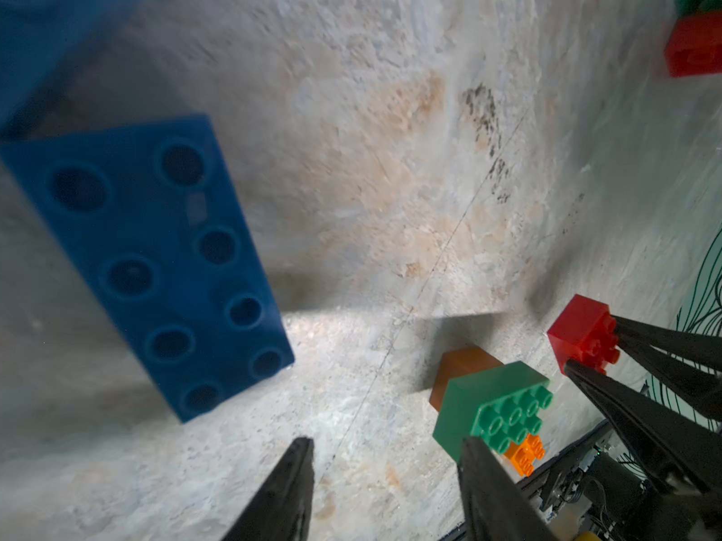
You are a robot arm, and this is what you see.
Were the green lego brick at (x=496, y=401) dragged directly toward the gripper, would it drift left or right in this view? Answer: left
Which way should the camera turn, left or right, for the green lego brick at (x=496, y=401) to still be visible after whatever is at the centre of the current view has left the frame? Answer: right
